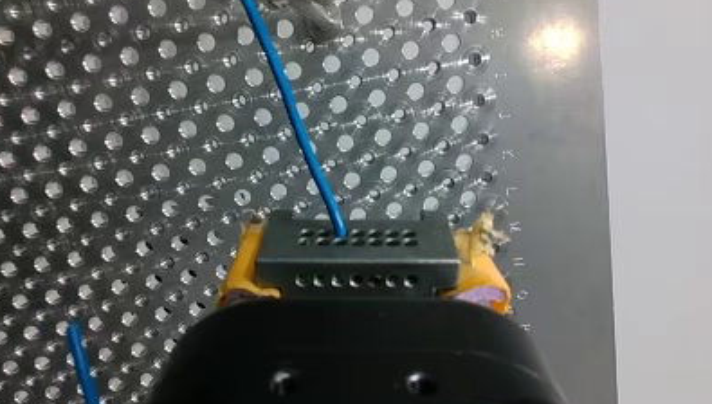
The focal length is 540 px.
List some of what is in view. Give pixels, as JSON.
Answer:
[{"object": "thin blue cable", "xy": [292, 116]}]

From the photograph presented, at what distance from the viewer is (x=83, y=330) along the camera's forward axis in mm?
320

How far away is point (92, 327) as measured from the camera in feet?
1.044

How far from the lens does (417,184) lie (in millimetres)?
317

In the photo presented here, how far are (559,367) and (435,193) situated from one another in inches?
5.46

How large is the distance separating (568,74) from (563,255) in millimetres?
104

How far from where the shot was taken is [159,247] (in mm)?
307

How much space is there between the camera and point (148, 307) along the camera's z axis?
31.5 cm

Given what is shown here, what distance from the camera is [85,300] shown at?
0.314m

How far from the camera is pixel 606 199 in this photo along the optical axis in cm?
31.5

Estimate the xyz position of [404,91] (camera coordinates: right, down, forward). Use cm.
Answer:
(2.7, -6.2, 30.5)

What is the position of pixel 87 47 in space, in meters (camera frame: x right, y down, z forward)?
(-0.137, -0.079, 0.282)

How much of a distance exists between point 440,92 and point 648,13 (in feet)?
0.401

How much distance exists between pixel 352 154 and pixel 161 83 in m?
0.108

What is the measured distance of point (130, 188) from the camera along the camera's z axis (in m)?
0.299
